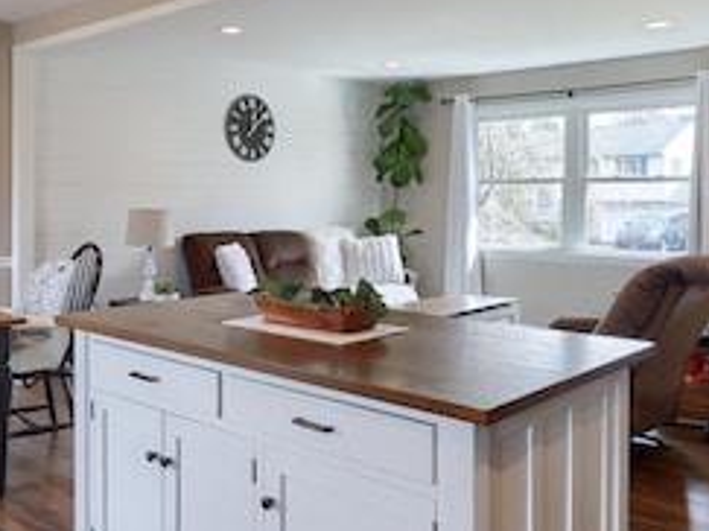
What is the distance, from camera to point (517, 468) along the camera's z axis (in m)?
1.73

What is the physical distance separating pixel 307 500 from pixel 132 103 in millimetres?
4515

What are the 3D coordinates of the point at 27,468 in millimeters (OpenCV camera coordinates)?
(-1559, 954, 3585)

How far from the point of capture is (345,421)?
1772mm

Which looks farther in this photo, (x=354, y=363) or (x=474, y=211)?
(x=474, y=211)

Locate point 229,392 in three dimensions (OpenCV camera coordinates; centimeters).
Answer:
(-33, 32, 201)

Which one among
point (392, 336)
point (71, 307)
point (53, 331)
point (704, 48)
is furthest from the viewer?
point (704, 48)

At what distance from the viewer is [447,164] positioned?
300 inches

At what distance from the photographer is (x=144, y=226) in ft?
17.2

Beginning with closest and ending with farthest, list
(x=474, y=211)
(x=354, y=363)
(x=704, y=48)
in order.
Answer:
(x=354, y=363), (x=704, y=48), (x=474, y=211)

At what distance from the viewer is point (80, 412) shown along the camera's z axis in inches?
98.0

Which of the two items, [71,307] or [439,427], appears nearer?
[439,427]

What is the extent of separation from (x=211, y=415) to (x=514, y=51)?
15.6ft

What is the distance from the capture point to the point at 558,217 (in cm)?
710

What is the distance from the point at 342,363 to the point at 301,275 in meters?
4.67

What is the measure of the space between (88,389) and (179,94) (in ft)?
13.3

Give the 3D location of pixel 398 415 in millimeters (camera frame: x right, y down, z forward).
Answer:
(77, 307, 1685)

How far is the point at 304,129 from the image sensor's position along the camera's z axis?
7.20 meters

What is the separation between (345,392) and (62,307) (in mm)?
2936

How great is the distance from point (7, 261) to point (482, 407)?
4282 millimetres

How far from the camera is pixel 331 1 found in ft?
14.5

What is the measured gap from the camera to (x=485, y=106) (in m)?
7.38

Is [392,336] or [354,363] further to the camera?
[392,336]
